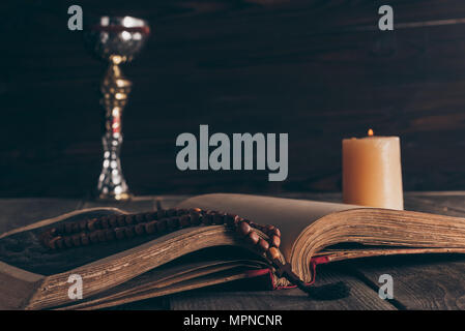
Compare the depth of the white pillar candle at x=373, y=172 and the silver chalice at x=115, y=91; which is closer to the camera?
The white pillar candle.

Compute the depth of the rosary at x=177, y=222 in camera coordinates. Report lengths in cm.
About 73.3cm.

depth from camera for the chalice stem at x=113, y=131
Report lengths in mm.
About 1302mm.

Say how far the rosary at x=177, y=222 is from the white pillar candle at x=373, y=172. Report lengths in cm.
About 29.8cm.

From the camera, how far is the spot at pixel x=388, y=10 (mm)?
About 1470mm.

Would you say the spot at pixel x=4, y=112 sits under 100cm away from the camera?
No.

